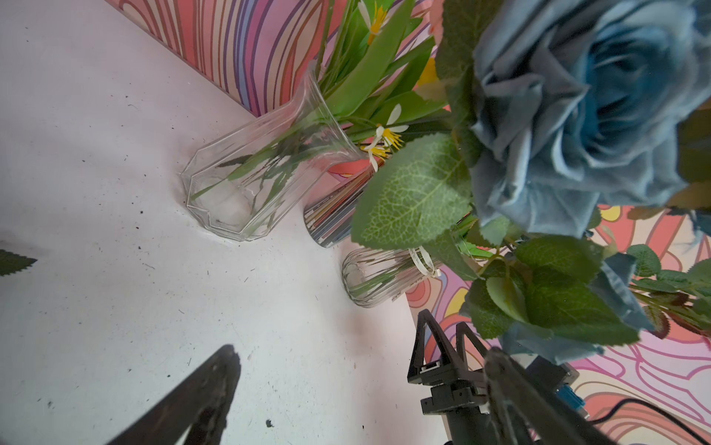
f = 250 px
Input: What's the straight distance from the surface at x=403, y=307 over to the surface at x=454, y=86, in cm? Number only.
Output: 61.6
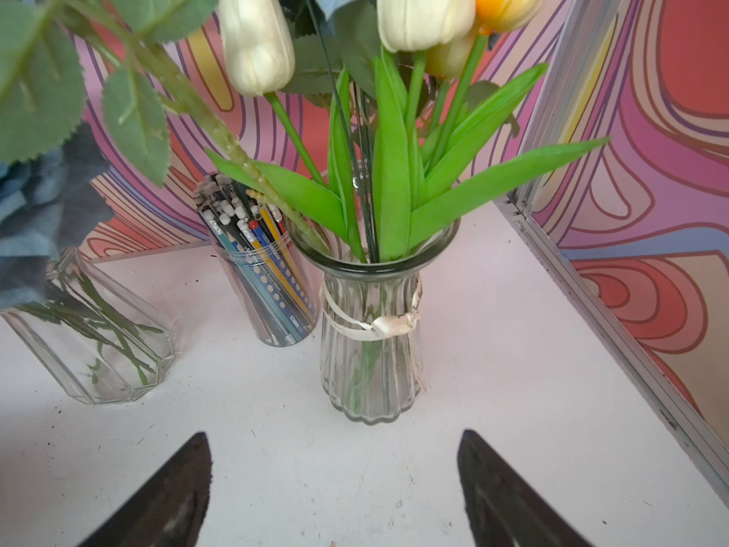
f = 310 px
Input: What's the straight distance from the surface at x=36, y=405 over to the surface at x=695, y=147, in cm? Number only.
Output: 73.6
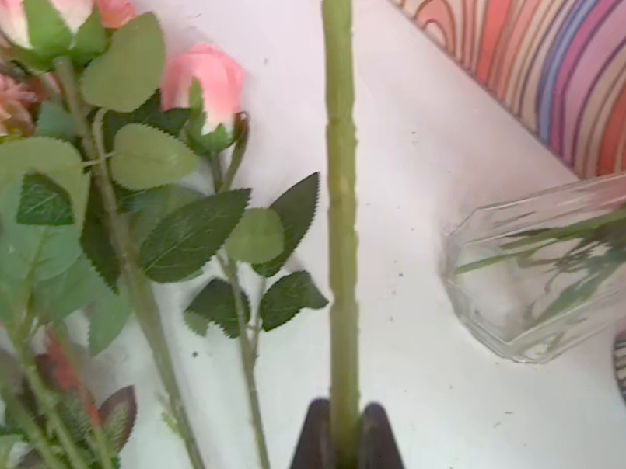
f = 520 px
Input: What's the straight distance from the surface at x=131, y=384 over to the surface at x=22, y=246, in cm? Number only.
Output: 9.1
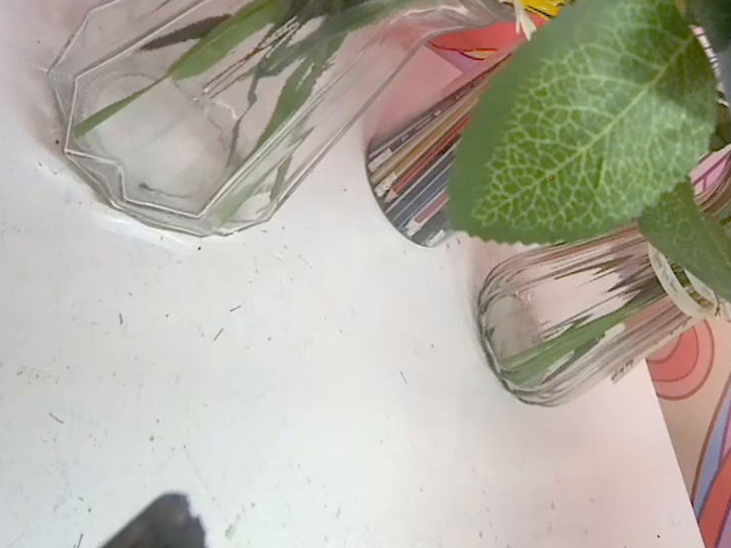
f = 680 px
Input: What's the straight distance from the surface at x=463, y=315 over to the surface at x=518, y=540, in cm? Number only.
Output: 13.3
